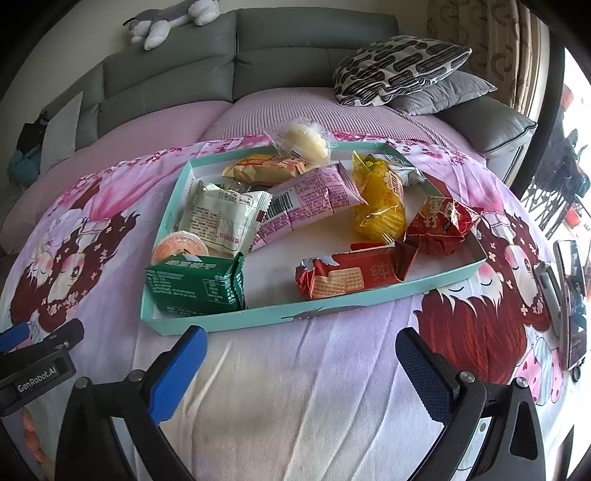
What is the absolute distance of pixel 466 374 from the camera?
62 millimetres

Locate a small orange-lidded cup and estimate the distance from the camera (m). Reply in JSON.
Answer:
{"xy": [179, 245], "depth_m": 0.161}

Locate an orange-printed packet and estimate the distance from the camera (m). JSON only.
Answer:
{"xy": [266, 168], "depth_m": 0.228}

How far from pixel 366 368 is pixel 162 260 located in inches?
6.70

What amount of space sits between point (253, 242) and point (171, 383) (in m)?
0.137

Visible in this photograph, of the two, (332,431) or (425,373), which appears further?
(332,431)

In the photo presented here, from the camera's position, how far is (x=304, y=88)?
65.8 cm

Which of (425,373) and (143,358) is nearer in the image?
(425,373)

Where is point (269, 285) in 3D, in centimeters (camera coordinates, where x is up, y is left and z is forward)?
(-1.9, 2.4, 18.0)

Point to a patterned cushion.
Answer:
[399,66]

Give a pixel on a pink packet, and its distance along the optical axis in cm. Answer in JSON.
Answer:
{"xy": [310, 199], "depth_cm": 17.6}

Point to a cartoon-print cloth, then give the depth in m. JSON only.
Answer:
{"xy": [332, 388], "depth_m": 0.131}

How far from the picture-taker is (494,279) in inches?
6.89

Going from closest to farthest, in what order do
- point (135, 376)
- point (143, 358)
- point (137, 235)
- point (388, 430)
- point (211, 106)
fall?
point (135, 376) < point (388, 430) < point (143, 358) < point (137, 235) < point (211, 106)

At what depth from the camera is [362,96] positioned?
1.520 ft

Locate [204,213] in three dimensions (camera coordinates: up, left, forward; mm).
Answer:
(42, 84, 185)

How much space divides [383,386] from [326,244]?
0.425ft

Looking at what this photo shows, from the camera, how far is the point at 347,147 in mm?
296

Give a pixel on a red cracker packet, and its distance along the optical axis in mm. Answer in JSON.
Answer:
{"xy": [354, 276], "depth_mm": 133}

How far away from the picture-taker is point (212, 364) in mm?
140

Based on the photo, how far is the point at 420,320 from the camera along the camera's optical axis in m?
0.157

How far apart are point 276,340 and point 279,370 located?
22mm

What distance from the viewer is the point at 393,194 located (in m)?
0.174
